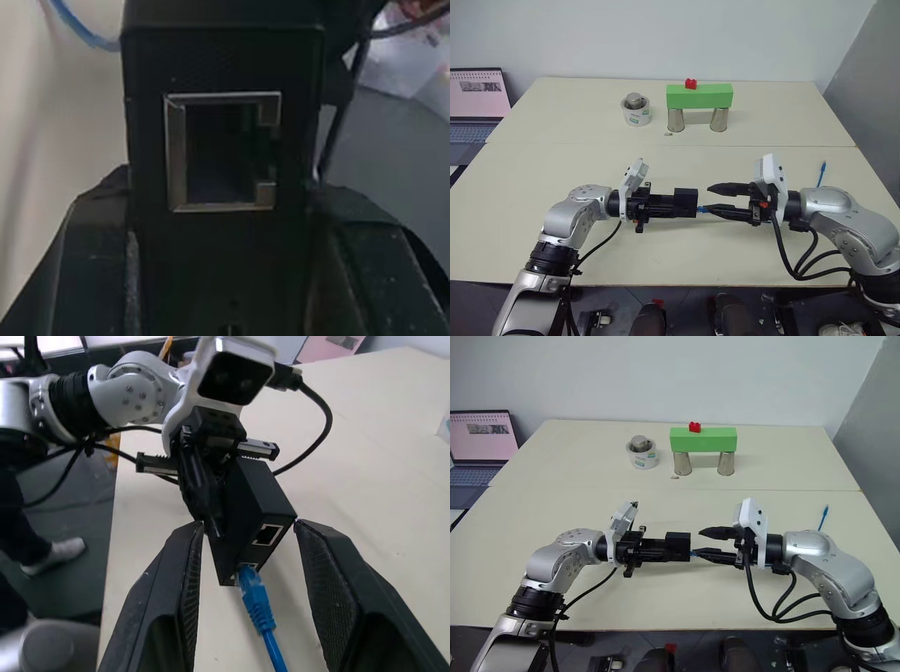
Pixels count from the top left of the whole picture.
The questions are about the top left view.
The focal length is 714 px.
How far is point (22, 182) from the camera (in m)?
0.254
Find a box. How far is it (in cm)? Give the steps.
Location: (216, 43)
Endpoints: (130, 168), (312, 168)
Size in the image = 312 - 130 = 182 px
True size: about 2.0 cm
Distance = focal length * true size / size in the image = 714 * 2.0 / 182 = 7.8 cm
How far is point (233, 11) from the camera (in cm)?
7.9
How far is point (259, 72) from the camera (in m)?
0.077
